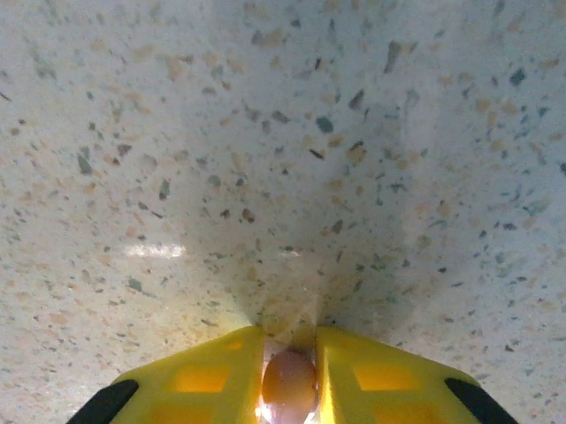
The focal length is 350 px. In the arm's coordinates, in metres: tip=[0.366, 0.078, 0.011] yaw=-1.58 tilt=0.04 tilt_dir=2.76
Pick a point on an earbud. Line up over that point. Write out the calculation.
Earbud: pixel (289, 382)
Going straight down, the gripper lands at: (289, 344)
Offset right in the image: about 0.000 m
Offset up in the image: about -0.005 m
Image right, in the arm's axes = (cos(yaw), sin(yaw)) = (cos(-1.58), sin(-1.58)) = (-0.009, -1.000)
Image up, in the arm's axes = (-sin(yaw), cos(yaw)) = (1.000, -0.009)
Move = offset right * image right + offset up * image up = 0.000 * (-0.009, -1.000) + (-0.005) * (1.000, -0.009) = (-0.005, 0.000) m
Goal = tip + move = (0.366, 0.078) + (-0.005, 0.000) = (0.361, 0.078) m
Distance to move = sqrt((-0.005)^2 + 0.000^2) = 0.005 m
Lined up before the move (within 0.02 m)? 0.005 < 0.02, so yes
